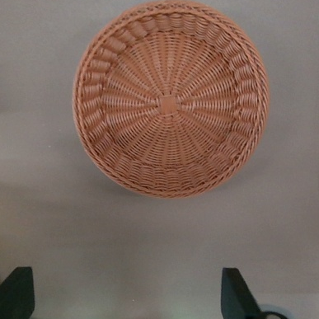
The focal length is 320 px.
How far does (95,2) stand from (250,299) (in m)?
0.492

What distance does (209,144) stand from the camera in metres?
0.539

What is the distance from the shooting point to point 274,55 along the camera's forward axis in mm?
511

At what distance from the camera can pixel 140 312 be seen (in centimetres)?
66.0

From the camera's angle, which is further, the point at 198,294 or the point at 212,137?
the point at 198,294

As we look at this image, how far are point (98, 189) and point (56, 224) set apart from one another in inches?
4.44

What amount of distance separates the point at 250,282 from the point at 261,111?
13.98 inches

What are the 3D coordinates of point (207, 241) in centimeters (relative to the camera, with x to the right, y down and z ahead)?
(9.1, 15.7, 60.8)

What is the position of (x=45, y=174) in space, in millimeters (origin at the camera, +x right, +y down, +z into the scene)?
(-206, 27, 572)

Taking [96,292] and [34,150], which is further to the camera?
[96,292]

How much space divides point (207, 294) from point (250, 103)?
1.289 feet

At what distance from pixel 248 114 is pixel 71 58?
295 mm

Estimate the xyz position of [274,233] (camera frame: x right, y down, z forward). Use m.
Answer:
(0.216, 0.141, 0.602)

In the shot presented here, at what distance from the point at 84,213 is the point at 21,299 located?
1.552 ft

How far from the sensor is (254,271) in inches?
24.67

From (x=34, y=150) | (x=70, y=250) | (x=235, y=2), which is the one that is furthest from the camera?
(x=70, y=250)

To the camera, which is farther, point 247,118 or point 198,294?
point 198,294

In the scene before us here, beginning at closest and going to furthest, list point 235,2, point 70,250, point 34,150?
1. point 235,2
2. point 34,150
3. point 70,250

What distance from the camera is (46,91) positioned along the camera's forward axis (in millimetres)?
530

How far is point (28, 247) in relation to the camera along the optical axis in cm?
61.6

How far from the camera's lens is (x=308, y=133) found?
1.791ft

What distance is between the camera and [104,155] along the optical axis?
51.5 centimetres

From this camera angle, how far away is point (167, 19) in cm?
45.8
